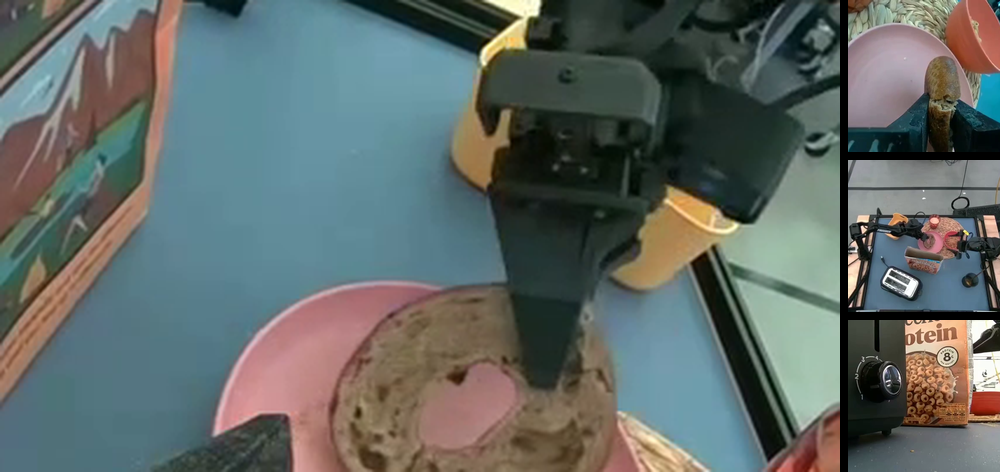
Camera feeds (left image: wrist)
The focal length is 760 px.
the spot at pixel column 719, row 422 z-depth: 0.458 m
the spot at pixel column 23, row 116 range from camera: 0.210 m
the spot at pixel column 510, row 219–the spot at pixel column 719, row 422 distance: 0.267 m
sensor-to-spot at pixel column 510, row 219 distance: 0.282 m
